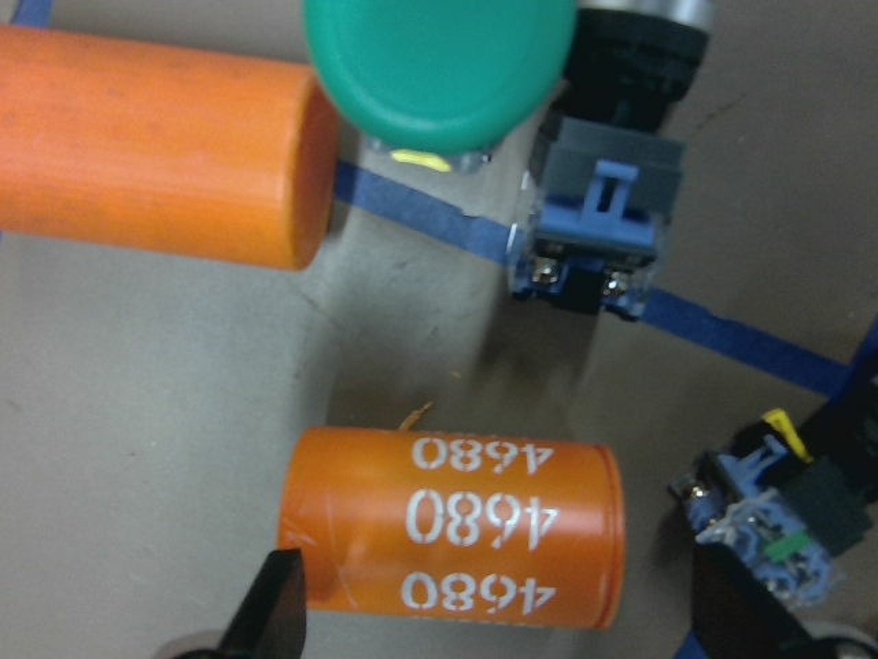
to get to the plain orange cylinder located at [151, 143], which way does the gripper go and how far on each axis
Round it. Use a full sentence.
My fingers reach the plain orange cylinder located at [151, 143] once I move 7 centimetres left, 10 centimetres up and 2 centimetres back.

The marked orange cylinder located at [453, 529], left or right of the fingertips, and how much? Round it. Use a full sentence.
The left/right displacement of the marked orange cylinder located at [453, 529] relative to the tool tip is 1 centimetre left.

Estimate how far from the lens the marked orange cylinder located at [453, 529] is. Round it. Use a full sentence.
Measured from the camera, the marked orange cylinder located at [453, 529] is 14 centimetres away.

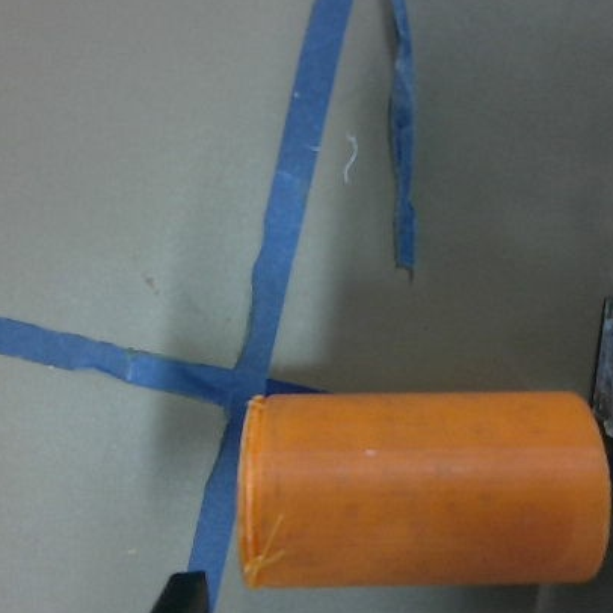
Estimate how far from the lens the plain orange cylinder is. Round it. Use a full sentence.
Measured from the camera, the plain orange cylinder is 15 centimetres away.

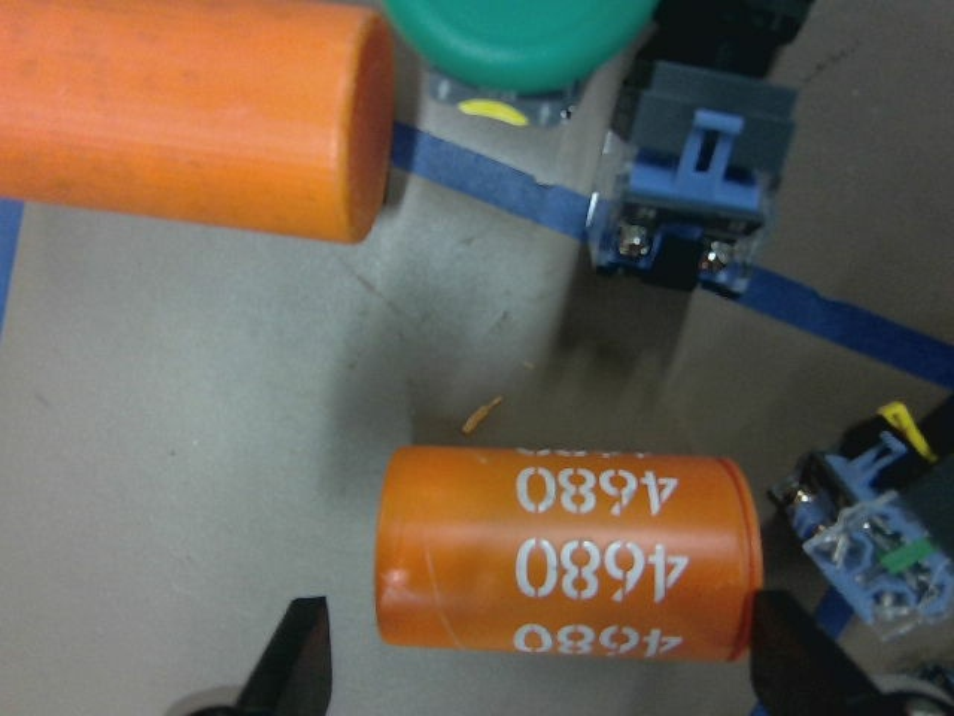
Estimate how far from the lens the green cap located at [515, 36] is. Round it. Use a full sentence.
Measured from the camera, the green cap located at [515, 36] is 8 centimetres away.

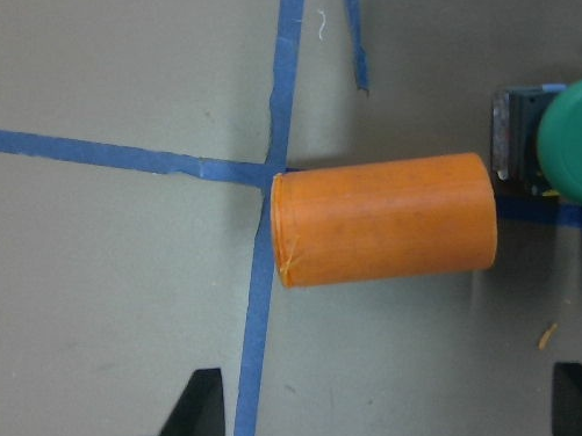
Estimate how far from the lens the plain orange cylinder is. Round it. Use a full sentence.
Measured from the camera, the plain orange cylinder is 19 centimetres away.

